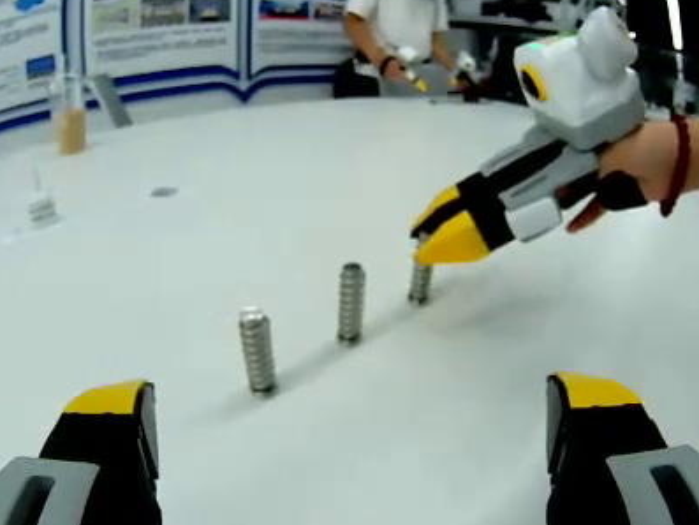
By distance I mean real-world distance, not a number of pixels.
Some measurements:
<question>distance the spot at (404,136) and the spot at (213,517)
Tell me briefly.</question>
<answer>Around 29.7 inches, point to point.</answer>
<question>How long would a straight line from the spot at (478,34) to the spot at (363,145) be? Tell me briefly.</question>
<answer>About 103.1 inches.</answer>
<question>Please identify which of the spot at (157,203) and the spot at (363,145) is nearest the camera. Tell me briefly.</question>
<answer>The spot at (157,203), it seems.</answer>
